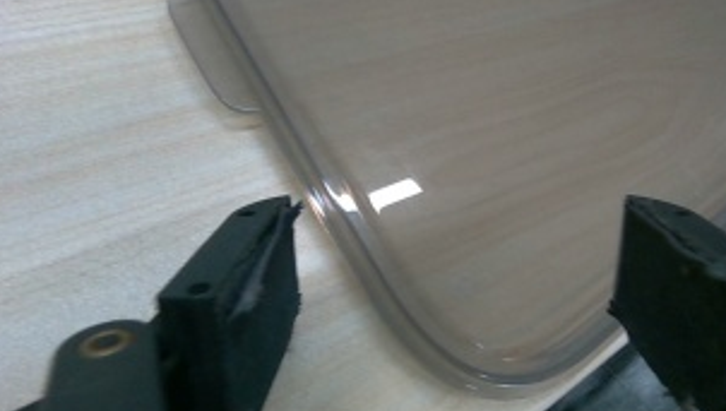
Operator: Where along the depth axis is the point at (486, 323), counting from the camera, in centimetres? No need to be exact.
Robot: Around 13 centimetres
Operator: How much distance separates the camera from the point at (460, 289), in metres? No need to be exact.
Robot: Around 0.14 metres
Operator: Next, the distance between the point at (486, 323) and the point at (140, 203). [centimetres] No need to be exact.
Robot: Around 9 centimetres
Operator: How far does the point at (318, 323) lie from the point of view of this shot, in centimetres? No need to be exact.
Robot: Around 12 centimetres
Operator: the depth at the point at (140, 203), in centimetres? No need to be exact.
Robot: Around 12 centimetres
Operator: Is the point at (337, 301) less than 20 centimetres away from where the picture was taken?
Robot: Yes
